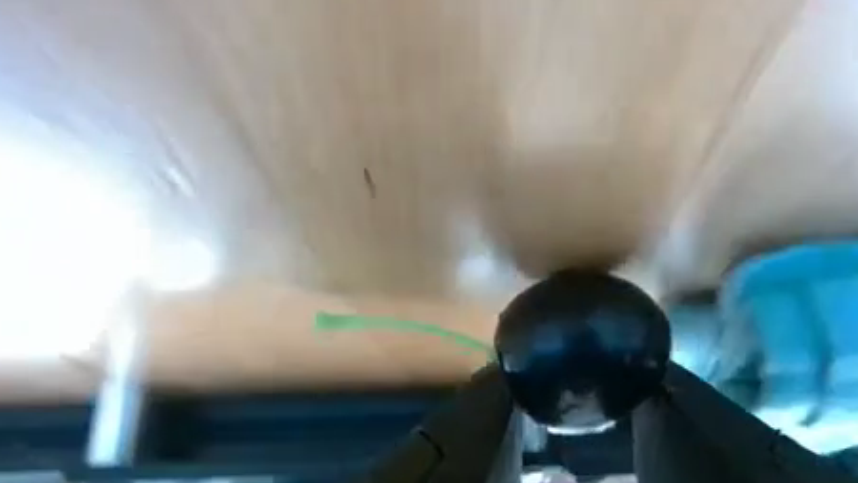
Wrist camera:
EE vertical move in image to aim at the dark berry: up
